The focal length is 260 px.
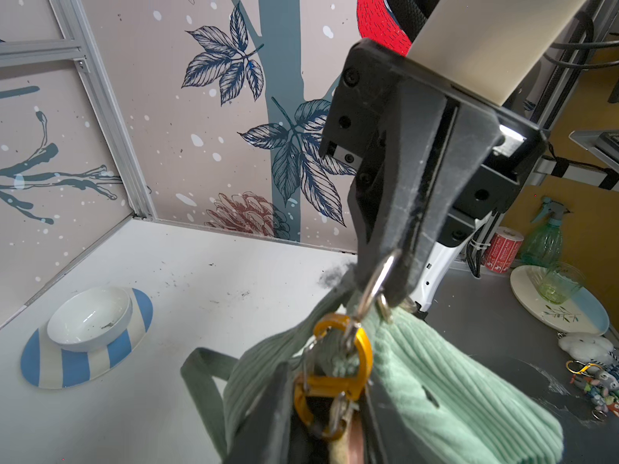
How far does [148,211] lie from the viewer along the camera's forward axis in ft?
2.926

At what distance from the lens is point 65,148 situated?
0.677 m

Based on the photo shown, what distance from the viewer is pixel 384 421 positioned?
0.220ft

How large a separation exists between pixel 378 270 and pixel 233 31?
64.6 centimetres

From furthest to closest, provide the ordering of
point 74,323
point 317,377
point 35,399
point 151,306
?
point 151,306
point 74,323
point 35,399
point 317,377

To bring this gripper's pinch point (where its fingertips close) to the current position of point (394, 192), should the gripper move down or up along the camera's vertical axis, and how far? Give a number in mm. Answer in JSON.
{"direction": "up", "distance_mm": 62}

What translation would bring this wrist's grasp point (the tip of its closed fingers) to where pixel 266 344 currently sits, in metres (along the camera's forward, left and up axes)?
(0.033, 0.027, -0.002)

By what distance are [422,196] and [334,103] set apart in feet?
0.235

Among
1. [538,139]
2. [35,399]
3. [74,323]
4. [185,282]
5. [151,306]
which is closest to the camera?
[538,139]

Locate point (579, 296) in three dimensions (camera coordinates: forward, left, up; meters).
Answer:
(0.617, -0.689, -0.154)

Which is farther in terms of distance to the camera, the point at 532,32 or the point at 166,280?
the point at 166,280

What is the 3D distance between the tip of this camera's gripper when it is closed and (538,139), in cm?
14.1

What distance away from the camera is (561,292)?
1.925 feet

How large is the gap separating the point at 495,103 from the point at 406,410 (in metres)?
0.135

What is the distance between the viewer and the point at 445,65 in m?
0.120

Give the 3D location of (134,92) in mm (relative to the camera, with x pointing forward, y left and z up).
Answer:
(676, 433, 327)

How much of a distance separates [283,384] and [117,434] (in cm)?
51.3

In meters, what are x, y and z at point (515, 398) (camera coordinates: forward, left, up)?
(0.088, -0.073, -0.055)

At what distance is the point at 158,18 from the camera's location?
56.8cm

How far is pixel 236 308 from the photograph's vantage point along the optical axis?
1.977ft

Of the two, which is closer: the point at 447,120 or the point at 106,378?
the point at 447,120

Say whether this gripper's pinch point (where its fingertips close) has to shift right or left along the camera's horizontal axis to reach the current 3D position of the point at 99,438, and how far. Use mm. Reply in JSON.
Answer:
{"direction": "left", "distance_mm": 324}

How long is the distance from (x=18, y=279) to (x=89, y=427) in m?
0.397

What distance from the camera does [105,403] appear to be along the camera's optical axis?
460 mm

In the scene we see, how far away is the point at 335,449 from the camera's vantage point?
0.084 m

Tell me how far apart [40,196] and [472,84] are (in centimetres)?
87.5

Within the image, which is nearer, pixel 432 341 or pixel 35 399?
pixel 432 341
